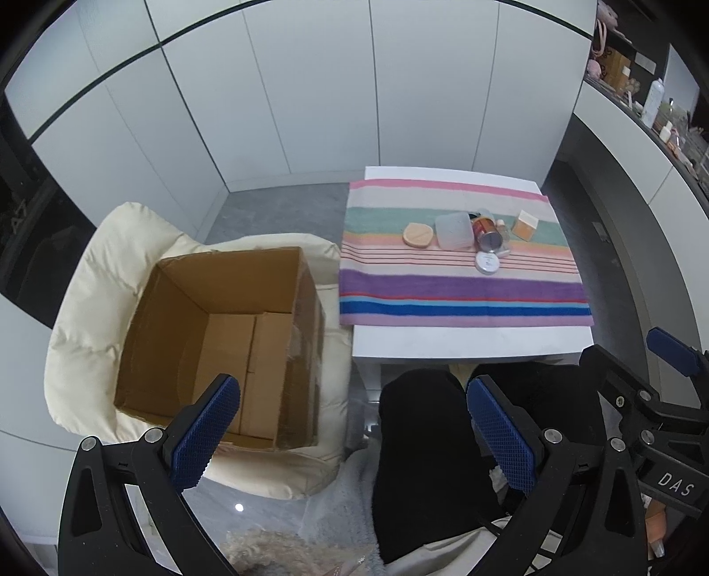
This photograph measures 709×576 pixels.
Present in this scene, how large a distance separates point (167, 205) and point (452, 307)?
1.172m

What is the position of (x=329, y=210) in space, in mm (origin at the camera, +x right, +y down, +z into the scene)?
(-112, -430, 1249)

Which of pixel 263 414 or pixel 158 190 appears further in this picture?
pixel 158 190

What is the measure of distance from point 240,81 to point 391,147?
75.2cm

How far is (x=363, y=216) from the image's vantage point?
0.619 meters

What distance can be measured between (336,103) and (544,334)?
110.0 cm

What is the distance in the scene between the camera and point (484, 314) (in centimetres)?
48.4

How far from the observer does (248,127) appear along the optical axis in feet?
3.375

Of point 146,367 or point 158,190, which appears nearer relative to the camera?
point 146,367

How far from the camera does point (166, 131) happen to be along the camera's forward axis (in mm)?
805

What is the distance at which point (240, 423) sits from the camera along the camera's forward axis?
0.457m

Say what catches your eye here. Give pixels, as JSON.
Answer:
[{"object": "cream cushion", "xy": [89, 310]}, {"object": "fluffy pale rug", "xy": [266, 550]}]

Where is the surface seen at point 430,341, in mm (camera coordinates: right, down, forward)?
(141, 73, 472)

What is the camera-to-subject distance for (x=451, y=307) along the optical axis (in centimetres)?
49.7

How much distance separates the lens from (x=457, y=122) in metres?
0.922

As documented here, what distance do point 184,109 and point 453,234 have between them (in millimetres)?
1305

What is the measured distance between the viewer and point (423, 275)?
53.4 centimetres

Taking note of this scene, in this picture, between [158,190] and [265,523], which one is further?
[158,190]
